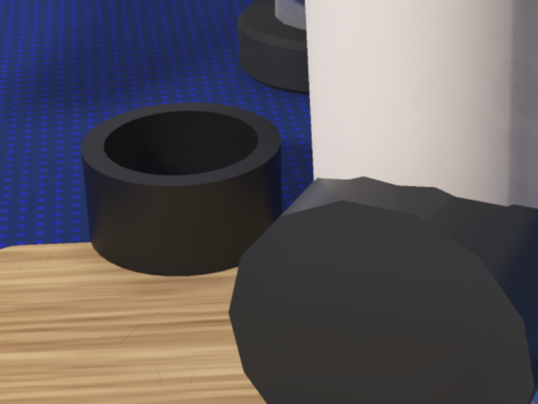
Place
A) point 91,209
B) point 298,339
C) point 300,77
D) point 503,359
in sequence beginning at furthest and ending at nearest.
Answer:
point 300,77 > point 91,209 > point 298,339 > point 503,359

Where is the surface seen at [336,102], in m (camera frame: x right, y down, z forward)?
(0.017, -0.025, 0.321)

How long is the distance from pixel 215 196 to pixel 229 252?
0.104ft

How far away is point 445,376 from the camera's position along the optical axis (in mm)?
321

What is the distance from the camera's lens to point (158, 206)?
600 mm

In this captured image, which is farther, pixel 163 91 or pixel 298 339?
pixel 163 91

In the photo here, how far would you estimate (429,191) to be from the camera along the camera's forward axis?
315 millimetres

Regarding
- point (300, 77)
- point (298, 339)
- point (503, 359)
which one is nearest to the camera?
point (503, 359)

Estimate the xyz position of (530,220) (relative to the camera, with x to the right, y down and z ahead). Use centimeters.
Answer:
(6.6, 0.5, 32.8)

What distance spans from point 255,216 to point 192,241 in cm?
3.4

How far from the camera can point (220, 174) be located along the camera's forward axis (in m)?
0.603

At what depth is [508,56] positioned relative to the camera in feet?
1.003

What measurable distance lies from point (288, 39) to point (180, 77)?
84mm

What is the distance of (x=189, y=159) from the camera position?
68.4 centimetres

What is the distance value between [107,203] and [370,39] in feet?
1.069

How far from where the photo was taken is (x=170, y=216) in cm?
60.1

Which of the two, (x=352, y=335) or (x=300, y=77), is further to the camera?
(x=300, y=77)

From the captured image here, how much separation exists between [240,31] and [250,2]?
0.148 meters

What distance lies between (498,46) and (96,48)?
0.622 meters

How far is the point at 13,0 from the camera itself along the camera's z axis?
0.995m

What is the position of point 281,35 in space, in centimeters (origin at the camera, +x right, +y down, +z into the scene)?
(0.8, -10.4, 81.0)

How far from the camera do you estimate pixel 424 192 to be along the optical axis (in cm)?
31.5
